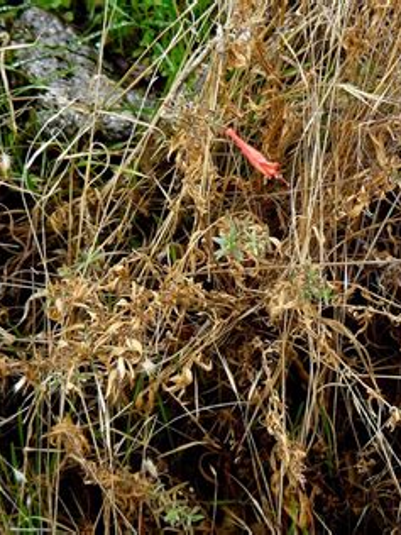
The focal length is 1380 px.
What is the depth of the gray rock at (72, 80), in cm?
249.2
